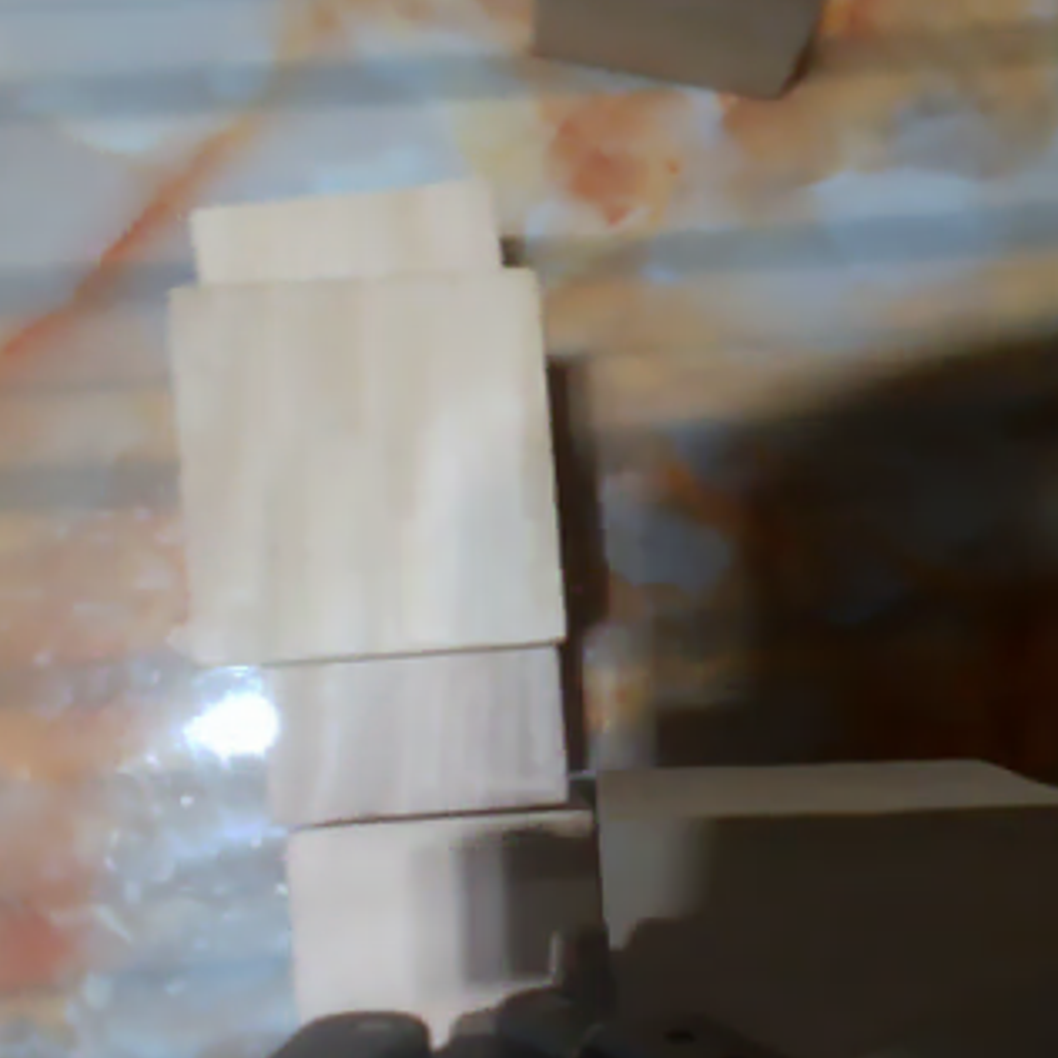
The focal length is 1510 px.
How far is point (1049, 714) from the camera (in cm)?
36.1
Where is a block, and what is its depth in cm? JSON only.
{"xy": [366, 446], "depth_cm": 23.8}
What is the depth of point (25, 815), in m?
0.345
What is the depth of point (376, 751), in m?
0.293
